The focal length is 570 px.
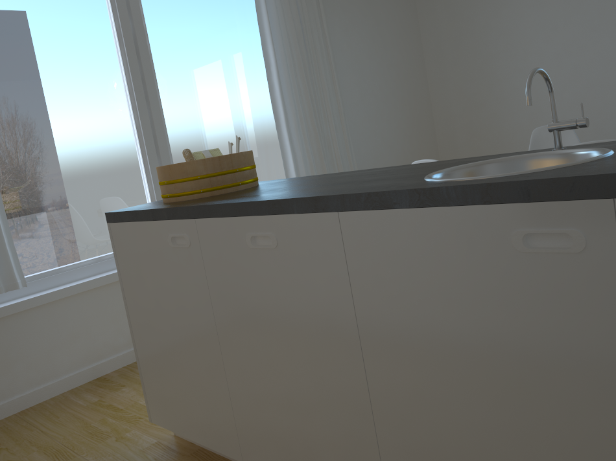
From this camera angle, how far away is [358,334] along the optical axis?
1.39m

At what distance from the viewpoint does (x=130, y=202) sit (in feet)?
11.4

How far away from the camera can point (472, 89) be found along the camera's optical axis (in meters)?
5.27

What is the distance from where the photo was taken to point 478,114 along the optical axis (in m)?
5.29

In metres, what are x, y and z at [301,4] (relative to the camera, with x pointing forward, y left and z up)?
(4.27, 0.05, 1.72)

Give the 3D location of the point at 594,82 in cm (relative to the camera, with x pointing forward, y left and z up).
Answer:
(454, -230, 119)

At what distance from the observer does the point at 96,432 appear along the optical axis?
2554 millimetres

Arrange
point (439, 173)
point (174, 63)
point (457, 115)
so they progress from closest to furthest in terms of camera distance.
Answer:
1. point (439, 173)
2. point (174, 63)
3. point (457, 115)

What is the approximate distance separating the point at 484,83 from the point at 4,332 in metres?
4.29

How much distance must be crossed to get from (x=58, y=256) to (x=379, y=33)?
3353 millimetres

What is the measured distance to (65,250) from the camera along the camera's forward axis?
10.5ft

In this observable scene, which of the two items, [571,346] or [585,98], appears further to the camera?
[585,98]

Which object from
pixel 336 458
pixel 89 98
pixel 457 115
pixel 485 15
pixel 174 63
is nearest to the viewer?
pixel 336 458

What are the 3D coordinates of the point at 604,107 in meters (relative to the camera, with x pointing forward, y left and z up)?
(4.54, -2.37, 0.98)

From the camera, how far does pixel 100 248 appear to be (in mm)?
3344

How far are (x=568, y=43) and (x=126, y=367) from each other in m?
4.11

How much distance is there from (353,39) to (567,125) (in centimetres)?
364

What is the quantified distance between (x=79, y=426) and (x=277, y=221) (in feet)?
5.71

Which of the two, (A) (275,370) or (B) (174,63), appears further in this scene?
(B) (174,63)

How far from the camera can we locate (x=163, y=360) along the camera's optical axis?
2125mm

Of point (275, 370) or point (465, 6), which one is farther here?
point (465, 6)

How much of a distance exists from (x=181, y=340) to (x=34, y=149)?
1.71m

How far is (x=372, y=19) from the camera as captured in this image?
196 inches
